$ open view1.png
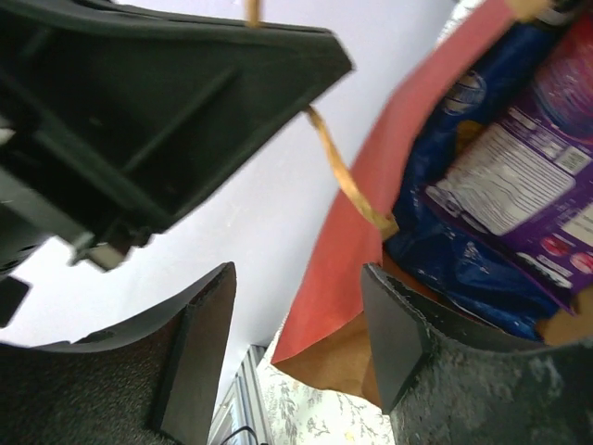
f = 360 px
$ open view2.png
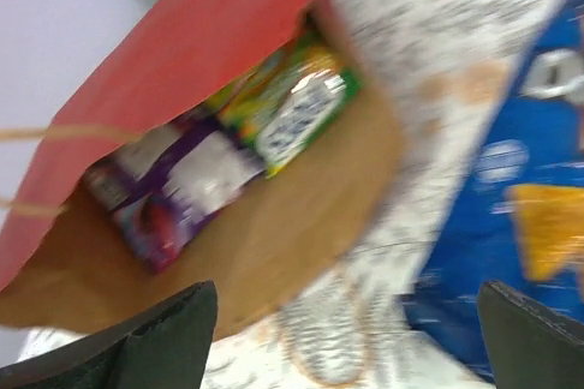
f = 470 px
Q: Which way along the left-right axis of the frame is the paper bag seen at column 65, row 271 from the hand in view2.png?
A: Left
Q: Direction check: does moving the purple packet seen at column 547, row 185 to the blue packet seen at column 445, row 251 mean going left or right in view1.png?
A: Left
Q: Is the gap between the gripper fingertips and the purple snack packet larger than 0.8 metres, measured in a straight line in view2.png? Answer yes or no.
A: No
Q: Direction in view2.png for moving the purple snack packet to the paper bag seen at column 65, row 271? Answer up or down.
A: Down
